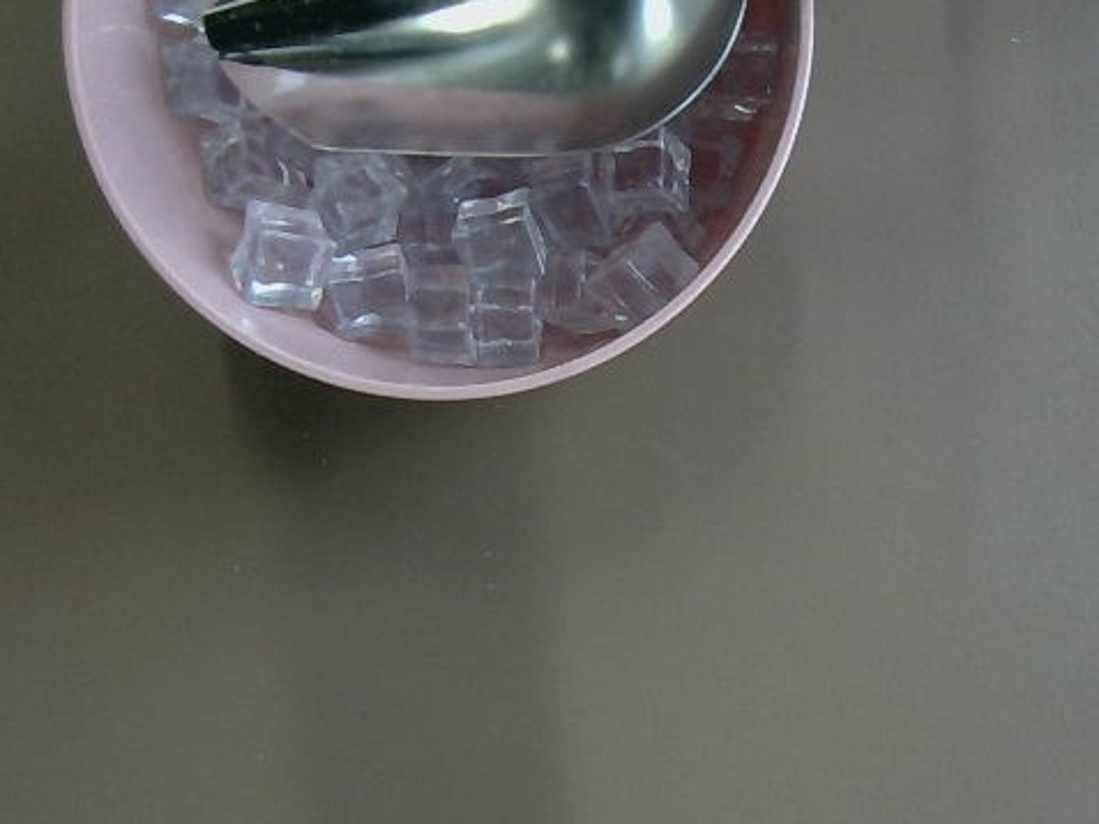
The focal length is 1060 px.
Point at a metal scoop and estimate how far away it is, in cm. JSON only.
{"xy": [408, 70], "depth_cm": 29.2}
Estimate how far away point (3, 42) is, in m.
0.379
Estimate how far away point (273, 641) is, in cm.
38.6
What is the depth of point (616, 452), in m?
0.385
